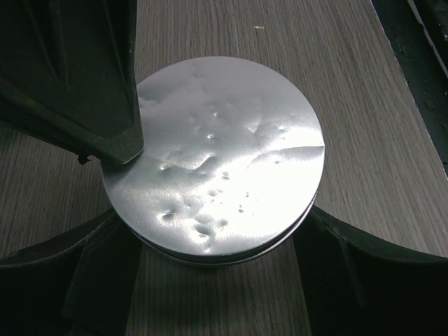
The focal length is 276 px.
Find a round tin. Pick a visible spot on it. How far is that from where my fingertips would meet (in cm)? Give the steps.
Where the fingertips would meet: at (218, 203), depth ≈ 14.9 cm
Round tin: at (210, 253), depth ≈ 8.5 cm
Ahead = object depth − fingertip depth = 8.5 − 14.9 = -6.4 cm
Right of the fingertips ≈ -0.1 cm
Down from the fingertips ≈ 0.8 cm
Straight-line distance = √(ahead² + right² + down²) = √((-6.4)² + (-0.1)² + 0.8²) = 6.5 cm
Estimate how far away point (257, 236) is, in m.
0.086
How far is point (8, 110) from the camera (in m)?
0.061
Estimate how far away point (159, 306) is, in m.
0.140
